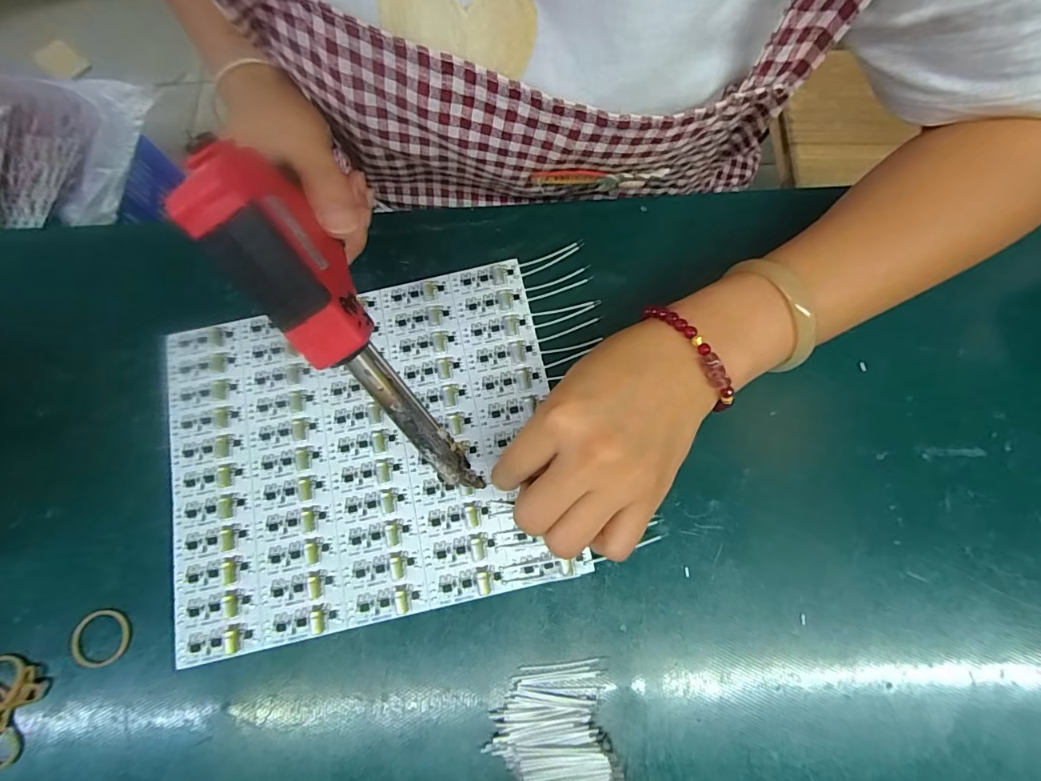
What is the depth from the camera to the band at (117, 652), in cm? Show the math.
Edge pixels: (70, 638), (132, 638)
Physical span across the line of sight: about 3.4 cm
Apparent span = 132 - 70 = 62 px
Focal length: about 470 px
Depth = focal length * physical span / apparent span = 470 * 3.4 / 62 = 25.8 cm
